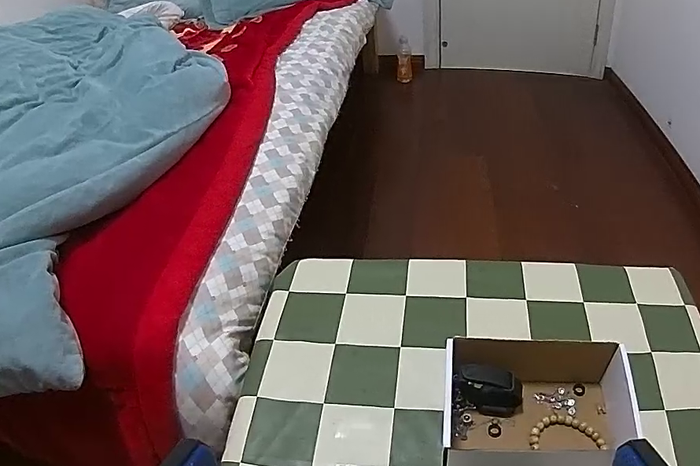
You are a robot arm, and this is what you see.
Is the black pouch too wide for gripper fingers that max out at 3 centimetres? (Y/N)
Y.

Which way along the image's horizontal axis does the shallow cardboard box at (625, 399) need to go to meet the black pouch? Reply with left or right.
Left.

